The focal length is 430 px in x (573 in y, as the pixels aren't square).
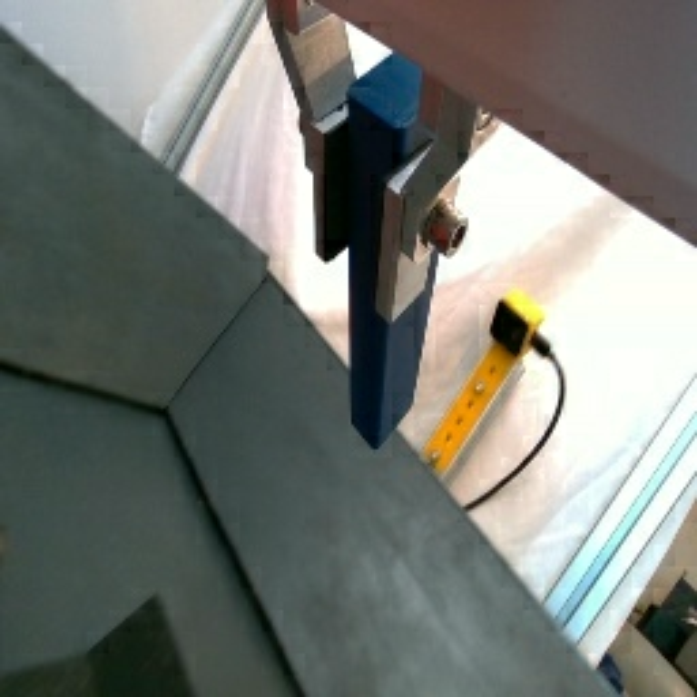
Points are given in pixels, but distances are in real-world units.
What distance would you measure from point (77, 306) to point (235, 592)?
0.242 m

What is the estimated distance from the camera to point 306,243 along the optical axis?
702mm

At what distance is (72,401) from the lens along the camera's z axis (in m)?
0.378

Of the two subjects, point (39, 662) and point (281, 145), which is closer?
point (39, 662)

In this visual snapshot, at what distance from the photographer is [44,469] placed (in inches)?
12.01

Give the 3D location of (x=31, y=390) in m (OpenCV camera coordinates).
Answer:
(-0.257, 0.025, 0.351)

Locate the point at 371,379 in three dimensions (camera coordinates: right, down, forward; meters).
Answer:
(0.014, 0.010, 0.194)

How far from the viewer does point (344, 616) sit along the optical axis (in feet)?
1.172

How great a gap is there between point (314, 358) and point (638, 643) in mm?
2175

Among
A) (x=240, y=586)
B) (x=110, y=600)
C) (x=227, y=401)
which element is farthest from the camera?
(x=227, y=401)

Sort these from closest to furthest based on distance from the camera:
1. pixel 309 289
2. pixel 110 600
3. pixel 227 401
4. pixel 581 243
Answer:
pixel 110 600 < pixel 227 401 < pixel 581 243 < pixel 309 289

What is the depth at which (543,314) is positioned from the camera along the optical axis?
0.467m

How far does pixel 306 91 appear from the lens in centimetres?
12.1

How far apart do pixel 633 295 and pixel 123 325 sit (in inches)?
21.96

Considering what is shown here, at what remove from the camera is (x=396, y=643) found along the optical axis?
349mm

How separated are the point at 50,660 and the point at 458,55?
281mm

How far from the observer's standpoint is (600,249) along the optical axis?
0.508 meters

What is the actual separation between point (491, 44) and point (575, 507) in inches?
19.05

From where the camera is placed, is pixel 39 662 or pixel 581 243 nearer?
pixel 39 662

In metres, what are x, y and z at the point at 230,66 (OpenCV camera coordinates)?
(-0.239, -0.462, 0.915)

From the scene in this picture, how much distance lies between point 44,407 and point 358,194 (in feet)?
1.096

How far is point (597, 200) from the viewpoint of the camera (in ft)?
1.708

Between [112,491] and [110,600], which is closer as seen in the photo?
[110,600]
